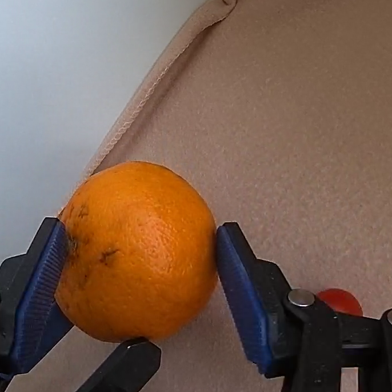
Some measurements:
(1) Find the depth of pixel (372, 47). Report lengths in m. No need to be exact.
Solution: about 0.16 m
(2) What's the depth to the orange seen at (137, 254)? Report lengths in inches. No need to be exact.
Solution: about 4 in
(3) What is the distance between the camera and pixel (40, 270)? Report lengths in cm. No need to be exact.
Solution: about 9 cm
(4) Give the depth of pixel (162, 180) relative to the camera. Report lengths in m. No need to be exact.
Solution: about 0.13 m
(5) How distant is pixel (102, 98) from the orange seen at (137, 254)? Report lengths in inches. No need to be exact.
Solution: about 5 in
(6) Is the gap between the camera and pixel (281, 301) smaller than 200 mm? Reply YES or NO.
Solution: YES
